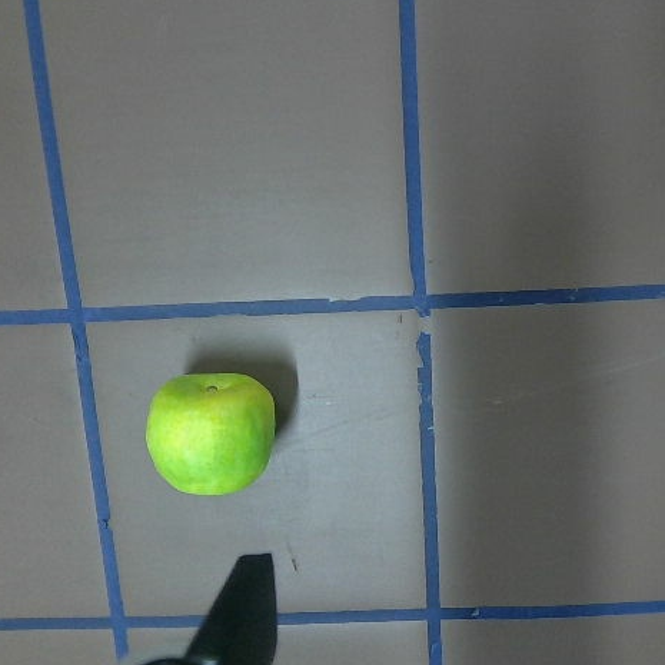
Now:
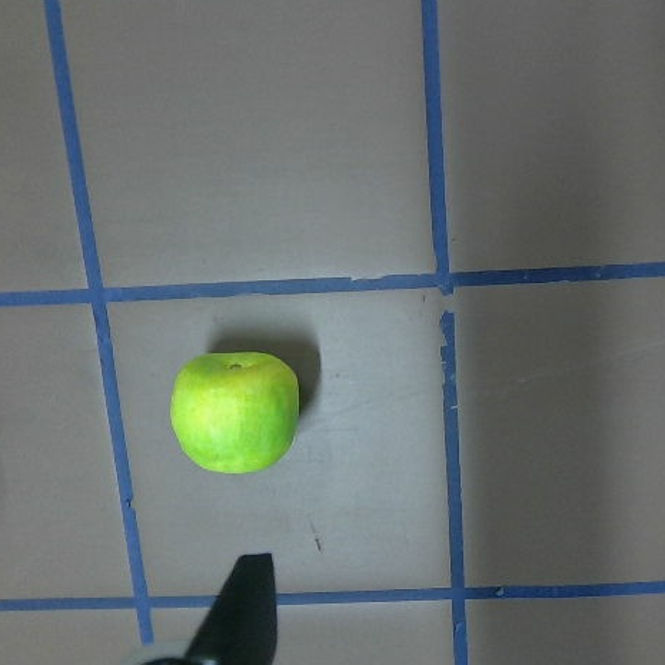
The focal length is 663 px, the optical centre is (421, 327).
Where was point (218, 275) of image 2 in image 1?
[196, 296]
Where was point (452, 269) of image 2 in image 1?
[429, 291]
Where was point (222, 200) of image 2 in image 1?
[201, 222]
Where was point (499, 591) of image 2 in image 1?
[475, 612]
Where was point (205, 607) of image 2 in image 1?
[182, 625]
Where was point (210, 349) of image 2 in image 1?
[188, 370]
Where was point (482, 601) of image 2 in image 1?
[458, 622]
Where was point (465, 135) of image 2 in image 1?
[441, 159]
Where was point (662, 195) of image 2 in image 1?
[636, 220]
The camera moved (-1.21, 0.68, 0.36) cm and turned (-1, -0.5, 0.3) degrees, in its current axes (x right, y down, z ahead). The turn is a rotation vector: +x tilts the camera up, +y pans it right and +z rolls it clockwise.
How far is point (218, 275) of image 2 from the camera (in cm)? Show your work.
Same point in image 1: (196, 296)
Lens distortion: small
Corrected for the turn = (196, 296) rotated by (1, 0.5, -0.3) degrees = (202, 286)
Shift in x = 202 - 218 = -16 px
Pixels from centre = 202 - 421 = -219 px
Depth = (focal length × move right - pixels from centre × move ahead) / shift = (663 × (-1.21) - (-219) × 0.36) / (-16) = (-802.23 - (-78.84)) / (-16) = -723.39 / (-16) = 45.2 cm
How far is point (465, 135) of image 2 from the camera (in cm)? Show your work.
Same point in image 1: (441, 159)
Lens distortion: small
Corrected for the turn = (441, 159) rotated by (1, 0.5, -0.3) degrees = (446, 146)
Shift in x = 446 - 465 = -19 px
Pixels from centre = 446 - 421 = 25 px
Depth = (focal length × move right - pixels from centre × move ahead) / shift = (663 × (-1.21) - 25 × 0.36) / (-19) = (-802.23 - 9) / (-19) = -811.23 / (-19) = 42.7 cm
